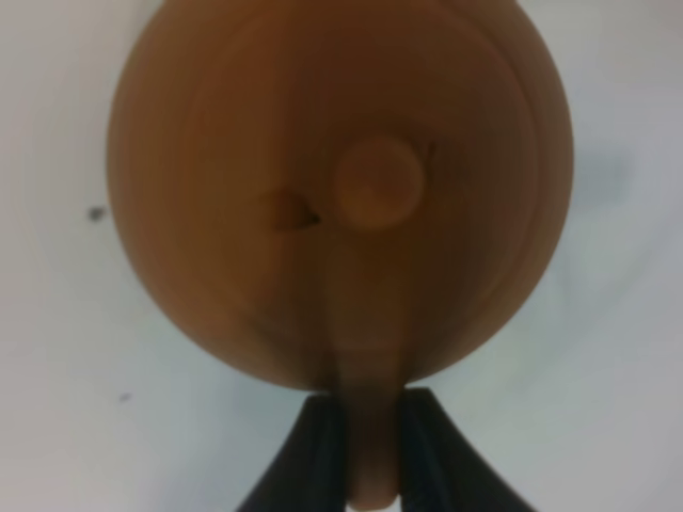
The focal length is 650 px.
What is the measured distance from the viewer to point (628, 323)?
329 mm

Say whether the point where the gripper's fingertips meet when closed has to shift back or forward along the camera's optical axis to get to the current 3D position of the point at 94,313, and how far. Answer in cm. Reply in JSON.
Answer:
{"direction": "forward", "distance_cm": 9.8}

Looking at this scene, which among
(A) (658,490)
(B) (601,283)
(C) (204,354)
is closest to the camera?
(C) (204,354)

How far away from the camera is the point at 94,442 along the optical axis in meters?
0.24

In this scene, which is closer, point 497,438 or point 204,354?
point 204,354

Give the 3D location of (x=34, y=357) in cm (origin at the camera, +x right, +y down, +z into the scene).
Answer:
(-10.2, 3.3, 21.7)

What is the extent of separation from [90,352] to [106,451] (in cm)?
4.3

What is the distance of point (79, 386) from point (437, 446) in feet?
0.56

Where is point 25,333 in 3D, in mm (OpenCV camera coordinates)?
(-103, 25, 212)

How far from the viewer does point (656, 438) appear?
37.8 cm

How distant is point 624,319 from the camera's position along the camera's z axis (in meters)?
0.33

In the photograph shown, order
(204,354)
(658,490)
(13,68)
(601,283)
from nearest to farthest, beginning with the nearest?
(13,68)
(204,354)
(601,283)
(658,490)

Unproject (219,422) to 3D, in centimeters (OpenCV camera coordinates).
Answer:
(-4.9, 6.5, 25.6)

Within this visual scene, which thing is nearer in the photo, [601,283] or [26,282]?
[26,282]

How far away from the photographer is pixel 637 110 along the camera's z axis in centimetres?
27.5

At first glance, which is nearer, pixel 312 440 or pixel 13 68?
pixel 312 440

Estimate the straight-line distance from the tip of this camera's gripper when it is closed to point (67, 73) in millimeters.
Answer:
135

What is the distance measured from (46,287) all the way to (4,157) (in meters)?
0.04

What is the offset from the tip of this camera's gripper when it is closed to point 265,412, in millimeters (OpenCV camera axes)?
(-34, 33, 143)

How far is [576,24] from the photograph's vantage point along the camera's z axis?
0.808 ft

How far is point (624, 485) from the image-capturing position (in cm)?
38.2

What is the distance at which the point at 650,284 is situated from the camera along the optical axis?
0.32 metres

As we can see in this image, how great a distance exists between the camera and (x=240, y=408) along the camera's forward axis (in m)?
0.26

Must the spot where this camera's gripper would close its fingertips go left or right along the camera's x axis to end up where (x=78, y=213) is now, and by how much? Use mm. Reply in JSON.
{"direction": "left", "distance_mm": 85}

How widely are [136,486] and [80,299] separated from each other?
0.08m

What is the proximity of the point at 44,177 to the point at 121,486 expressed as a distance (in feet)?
0.41

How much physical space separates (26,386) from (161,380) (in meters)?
0.04
